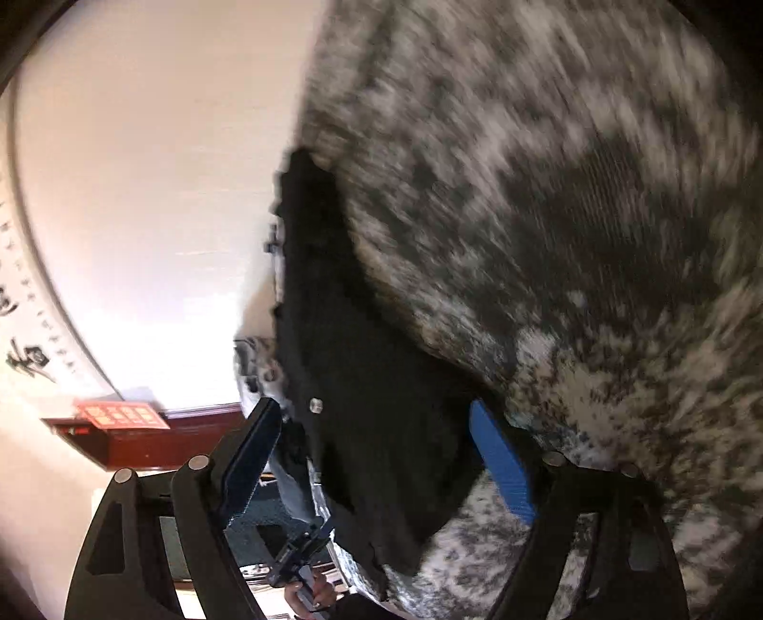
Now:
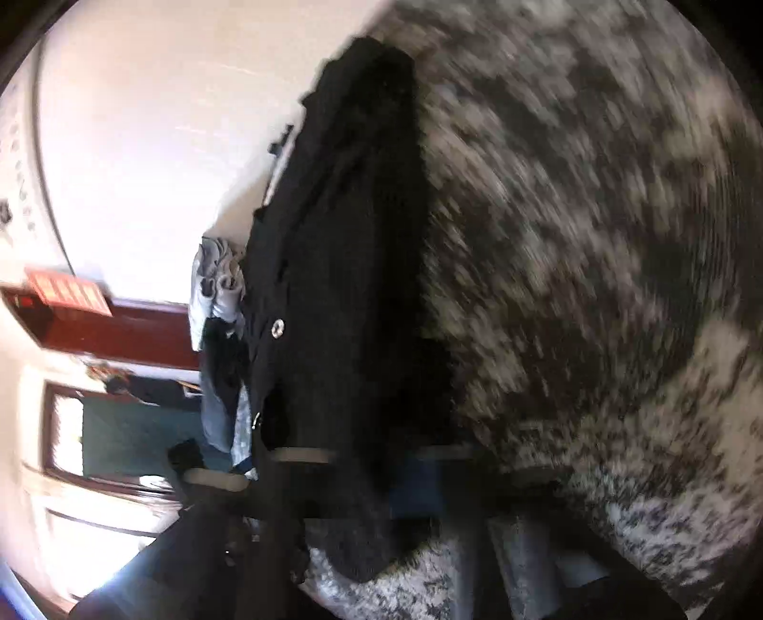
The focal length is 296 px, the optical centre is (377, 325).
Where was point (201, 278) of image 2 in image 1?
[244, 377]
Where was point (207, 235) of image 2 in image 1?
[238, 338]
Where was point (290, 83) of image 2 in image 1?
[262, 188]
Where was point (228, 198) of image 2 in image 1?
[245, 302]
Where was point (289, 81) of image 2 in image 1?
[261, 187]
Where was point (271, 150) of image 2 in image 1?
[266, 250]
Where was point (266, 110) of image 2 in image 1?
[249, 219]
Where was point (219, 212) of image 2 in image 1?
[241, 316]
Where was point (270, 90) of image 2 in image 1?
[246, 201]
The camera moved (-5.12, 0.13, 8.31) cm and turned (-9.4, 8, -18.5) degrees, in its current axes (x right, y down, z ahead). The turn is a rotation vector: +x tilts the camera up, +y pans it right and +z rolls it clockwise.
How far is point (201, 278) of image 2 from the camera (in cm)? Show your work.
Same point in image 1: (244, 377)
Lens distortion: too large to triangulate
Depth by eye: about 72.0 cm
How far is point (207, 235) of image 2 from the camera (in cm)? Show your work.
Same point in image 1: (238, 338)
Lens distortion: too large to triangulate
Depth by eye: about 83.9 cm
